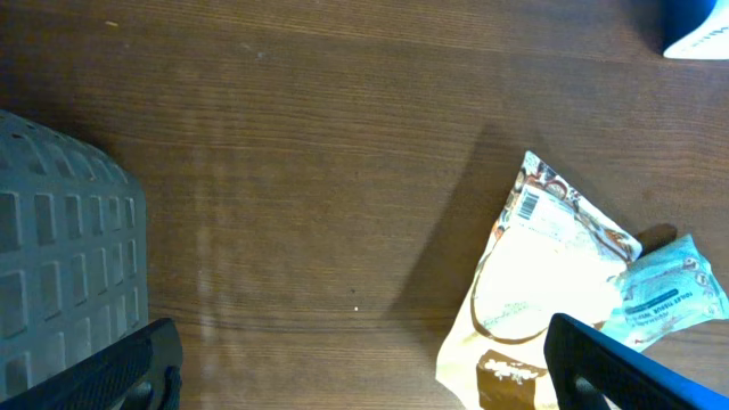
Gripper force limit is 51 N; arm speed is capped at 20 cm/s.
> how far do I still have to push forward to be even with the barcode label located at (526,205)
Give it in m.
0.22 m.
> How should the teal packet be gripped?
Gently, without tearing it
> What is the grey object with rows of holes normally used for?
Holding or carrying things
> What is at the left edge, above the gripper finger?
A grey plastic basket
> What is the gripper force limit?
51 N
